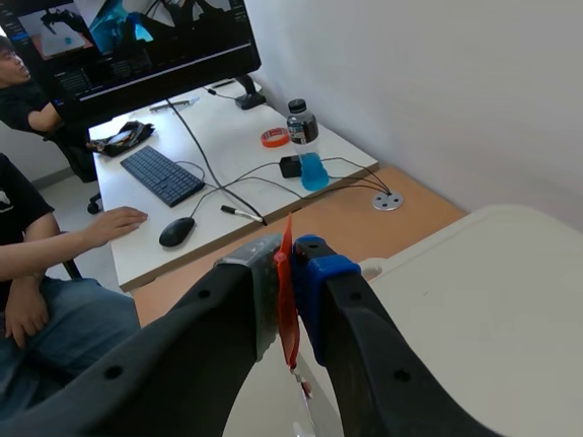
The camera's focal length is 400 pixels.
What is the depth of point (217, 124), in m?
1.46
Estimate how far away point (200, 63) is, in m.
1.22
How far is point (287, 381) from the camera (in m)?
0.40
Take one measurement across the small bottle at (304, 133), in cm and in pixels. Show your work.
Physical span ≈ 23.5 cm
Edges: (296, 99), (318, 189)
Span in the image = √((318 - 296)² + (189 - 99)²) = 93 px
